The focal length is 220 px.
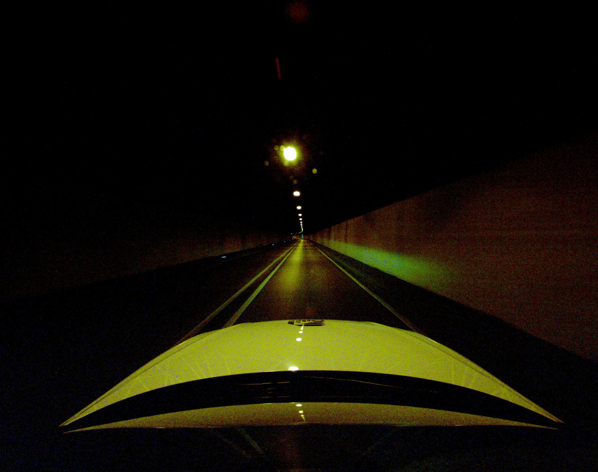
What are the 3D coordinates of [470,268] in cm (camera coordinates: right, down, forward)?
(322, 64, 430)

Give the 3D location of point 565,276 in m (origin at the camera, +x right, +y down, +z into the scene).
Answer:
(3.22, 0.51, 2.75)

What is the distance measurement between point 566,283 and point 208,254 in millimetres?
15497

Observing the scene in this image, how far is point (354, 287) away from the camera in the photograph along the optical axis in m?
6.81

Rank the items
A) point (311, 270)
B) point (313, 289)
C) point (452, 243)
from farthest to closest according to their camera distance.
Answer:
point (311, 270) > point (313, 289) > point (452, 243)

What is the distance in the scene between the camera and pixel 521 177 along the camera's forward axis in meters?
3.33

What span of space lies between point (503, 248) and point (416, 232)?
2838 millimetres

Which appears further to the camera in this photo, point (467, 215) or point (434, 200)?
point (434, 200)

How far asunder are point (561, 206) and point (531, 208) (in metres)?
0.37

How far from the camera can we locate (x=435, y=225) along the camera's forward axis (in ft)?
18.0

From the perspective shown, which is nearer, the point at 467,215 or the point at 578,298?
the point at 578,298

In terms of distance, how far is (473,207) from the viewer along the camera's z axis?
14.0ft

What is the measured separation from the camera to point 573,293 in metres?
2.64

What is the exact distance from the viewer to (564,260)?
2.77 meters

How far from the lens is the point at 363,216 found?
12.3 m

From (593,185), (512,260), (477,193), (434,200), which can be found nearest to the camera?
(593,185)

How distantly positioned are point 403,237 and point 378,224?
8.20 feet

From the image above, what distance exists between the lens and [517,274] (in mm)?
3356

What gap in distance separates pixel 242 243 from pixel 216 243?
22.3 feet

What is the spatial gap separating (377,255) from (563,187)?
7.07 meters

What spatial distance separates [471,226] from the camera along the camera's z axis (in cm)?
429

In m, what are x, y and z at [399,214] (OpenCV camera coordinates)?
(3.26, -0.68, 7.54)
